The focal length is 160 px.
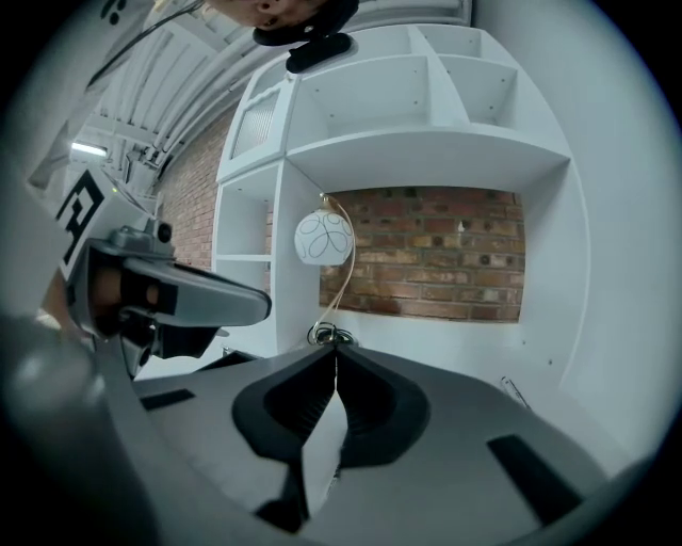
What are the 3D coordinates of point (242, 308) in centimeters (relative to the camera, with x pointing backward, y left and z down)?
(-9.1, 6.3, 2.7)

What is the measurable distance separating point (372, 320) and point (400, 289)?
5.76 inches

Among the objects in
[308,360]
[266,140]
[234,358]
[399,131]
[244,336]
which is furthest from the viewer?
[244,336]

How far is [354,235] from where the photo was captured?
1.949ft

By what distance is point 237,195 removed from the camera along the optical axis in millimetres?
481

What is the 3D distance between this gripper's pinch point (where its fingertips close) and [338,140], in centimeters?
36.6

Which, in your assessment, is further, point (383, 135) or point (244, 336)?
point (244, 336)

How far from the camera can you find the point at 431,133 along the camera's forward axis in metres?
0.23

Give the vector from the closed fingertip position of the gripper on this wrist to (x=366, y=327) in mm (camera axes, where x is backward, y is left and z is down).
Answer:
(-394, -91, 150)

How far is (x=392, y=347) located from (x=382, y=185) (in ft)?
1.70

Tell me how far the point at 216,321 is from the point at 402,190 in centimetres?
61.5

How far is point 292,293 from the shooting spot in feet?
1.34

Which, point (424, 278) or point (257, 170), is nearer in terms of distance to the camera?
point (257, 170)

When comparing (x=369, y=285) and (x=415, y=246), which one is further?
(x=369, y=285)

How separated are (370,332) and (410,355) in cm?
14.9

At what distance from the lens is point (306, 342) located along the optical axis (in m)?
0.45

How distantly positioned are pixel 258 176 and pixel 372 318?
1.809 feet

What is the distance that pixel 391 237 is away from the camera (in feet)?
1.79

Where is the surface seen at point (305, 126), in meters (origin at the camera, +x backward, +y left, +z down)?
(-0.394, 0.107, -0.427)

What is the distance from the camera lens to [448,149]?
261 mm

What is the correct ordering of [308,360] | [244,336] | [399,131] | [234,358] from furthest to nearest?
[244,336] > [399,131] > [234,358] > [308,360]

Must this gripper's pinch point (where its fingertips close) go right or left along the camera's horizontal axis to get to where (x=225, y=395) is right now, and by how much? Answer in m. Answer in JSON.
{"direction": "left", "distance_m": 0.031}

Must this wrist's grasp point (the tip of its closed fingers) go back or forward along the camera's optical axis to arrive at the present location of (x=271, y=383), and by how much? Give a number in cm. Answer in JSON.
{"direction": "back", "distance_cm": 5.5}

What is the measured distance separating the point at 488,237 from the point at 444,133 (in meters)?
0.40

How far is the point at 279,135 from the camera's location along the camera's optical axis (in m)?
0.32

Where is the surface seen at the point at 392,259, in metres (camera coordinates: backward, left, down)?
(-0.546, -0.183, -0.022)

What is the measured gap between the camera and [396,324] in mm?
469
